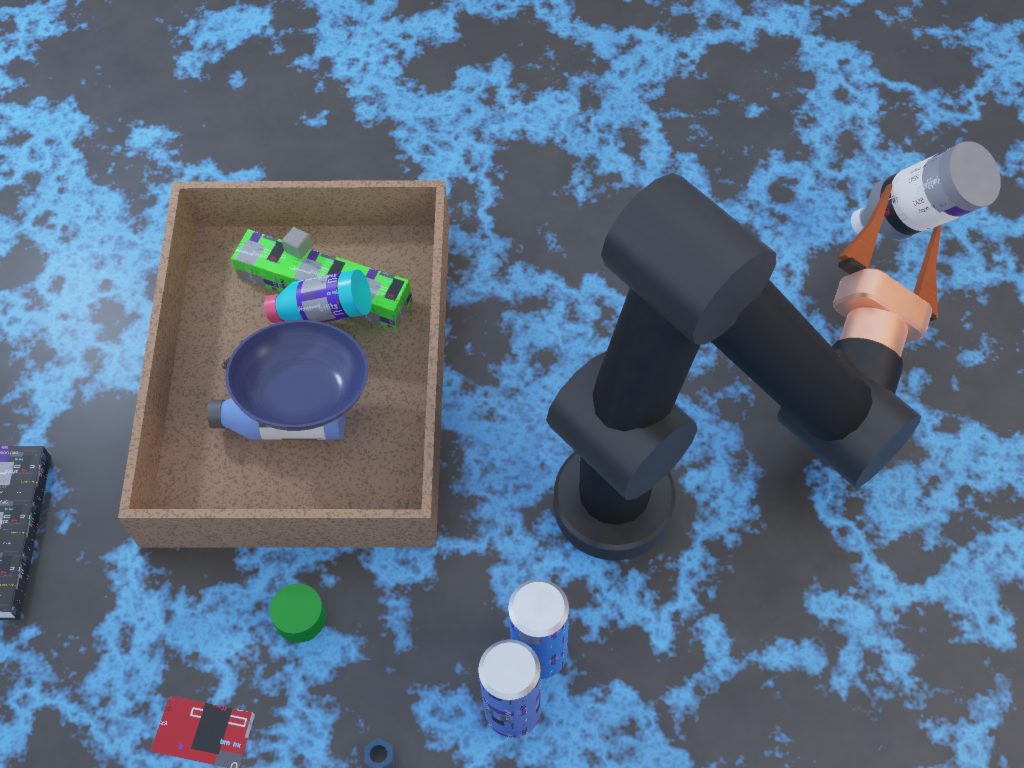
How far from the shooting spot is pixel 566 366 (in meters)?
1.46

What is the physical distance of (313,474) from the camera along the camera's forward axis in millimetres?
1401

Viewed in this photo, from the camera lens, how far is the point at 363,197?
1.50 metres

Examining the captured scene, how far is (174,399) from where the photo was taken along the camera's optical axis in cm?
144.7

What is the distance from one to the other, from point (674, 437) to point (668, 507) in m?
0.18

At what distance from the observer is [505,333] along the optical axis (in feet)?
4.86

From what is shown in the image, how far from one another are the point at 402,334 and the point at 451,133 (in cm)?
28.3

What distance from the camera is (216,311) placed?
4.918 feet

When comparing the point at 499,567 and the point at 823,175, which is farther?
the point at 823,175

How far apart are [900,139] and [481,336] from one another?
55.4 centimetres

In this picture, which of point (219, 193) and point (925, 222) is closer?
point (925, 222)

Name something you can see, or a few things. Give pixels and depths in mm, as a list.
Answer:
- can (511, 687): 1155 mm

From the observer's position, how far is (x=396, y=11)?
1.71m

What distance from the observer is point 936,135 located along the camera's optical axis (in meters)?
1.60

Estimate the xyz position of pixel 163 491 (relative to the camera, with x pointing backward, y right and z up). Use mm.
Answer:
(-1395, -357, -110)

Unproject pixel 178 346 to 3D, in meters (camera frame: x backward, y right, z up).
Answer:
(-1.478, -0.362, 0.041)

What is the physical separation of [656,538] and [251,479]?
0.42 metres

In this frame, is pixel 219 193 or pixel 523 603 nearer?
pixel 523 603
